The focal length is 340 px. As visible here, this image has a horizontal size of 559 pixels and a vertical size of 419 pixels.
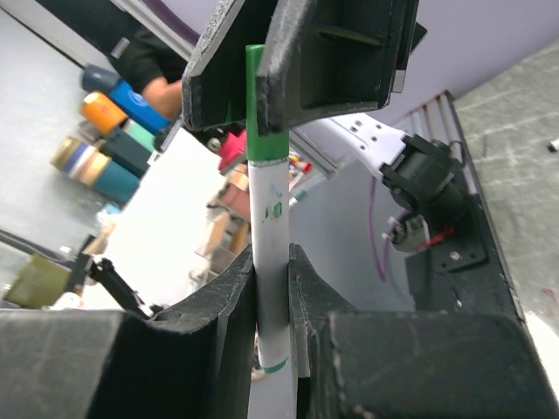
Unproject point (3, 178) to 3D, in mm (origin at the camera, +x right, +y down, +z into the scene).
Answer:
(-1914, -197, 2292)

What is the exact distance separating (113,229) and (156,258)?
1.238ft

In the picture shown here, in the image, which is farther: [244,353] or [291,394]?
[291,394]

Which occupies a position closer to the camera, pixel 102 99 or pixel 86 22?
pixel 86 22

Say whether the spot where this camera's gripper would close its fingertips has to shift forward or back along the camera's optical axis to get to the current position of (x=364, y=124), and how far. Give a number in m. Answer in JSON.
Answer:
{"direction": "forward", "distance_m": 0.299}

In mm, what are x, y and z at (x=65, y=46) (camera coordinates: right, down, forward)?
(-1813, -1320, 2780)

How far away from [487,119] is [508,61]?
0.477 feet

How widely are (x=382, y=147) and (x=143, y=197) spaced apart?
254.6 centimetres

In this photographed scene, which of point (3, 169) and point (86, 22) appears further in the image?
point (3, 169)

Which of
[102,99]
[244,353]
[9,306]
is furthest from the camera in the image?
[102,99]

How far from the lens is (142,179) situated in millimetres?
2709

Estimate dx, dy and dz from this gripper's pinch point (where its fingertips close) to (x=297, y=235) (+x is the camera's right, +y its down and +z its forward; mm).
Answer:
(32, 47, 663)

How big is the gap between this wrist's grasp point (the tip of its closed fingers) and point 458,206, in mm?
408

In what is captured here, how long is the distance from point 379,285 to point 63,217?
102.63 inches

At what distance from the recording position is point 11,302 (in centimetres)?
192.1

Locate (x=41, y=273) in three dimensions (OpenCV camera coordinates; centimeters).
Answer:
(-143.4, 38.8, 198.8)

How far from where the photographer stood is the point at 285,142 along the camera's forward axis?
10.0 cm

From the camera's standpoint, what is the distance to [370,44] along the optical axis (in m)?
0.123

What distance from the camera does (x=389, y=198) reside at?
2.088ft

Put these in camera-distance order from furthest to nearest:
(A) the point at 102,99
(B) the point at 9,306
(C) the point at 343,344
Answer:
(A) the point at 102,99 → (B) the point at 9,306 → (C) the point at 343,344

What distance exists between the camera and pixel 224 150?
4.759 feet

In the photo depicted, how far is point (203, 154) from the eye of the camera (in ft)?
10.151

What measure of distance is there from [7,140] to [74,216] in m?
0.676

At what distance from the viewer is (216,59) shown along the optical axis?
0.075m

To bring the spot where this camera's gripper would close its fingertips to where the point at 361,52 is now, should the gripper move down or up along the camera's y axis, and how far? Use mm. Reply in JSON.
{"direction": "up", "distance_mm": 75}

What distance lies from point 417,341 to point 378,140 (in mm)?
438

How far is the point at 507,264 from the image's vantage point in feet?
1.374
